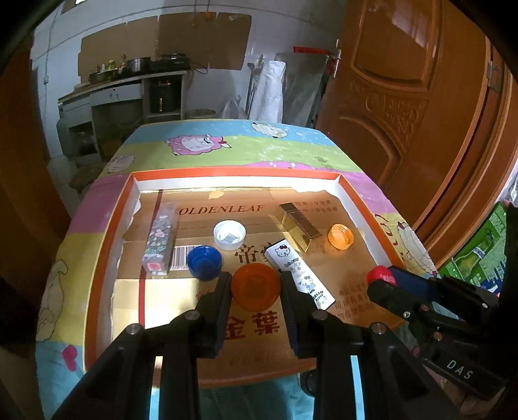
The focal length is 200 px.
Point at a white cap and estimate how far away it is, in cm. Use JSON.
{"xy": [229, 234], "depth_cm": 18.5}
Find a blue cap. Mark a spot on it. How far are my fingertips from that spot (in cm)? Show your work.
Where the fingertips would meet: at (256, 277), depth ~ 13.1 cm
Blue cap: at (205, 261), depth ~ 16.1 cm
Ahead = object depth - fingertip depth = 16.1 - 13.1 = 3.0 cm
Right of the fingertips ~ -4.3 cm
Down from the fingertips ~ -0.5 cm
Straight-line distance = sqrt(ahead**2 + right**2 + down**2) = sqrt(3.0**2 + (-4.3)**2 + (-0.5)**2) = 5.3 cm
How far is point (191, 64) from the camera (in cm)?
131.5
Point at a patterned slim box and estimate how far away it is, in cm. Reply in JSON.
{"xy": [161, 237], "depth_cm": 16.2}
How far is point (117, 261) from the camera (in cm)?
15.4
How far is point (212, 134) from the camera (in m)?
0.395
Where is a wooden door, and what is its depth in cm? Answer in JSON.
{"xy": [405, 107], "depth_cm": 43.1}
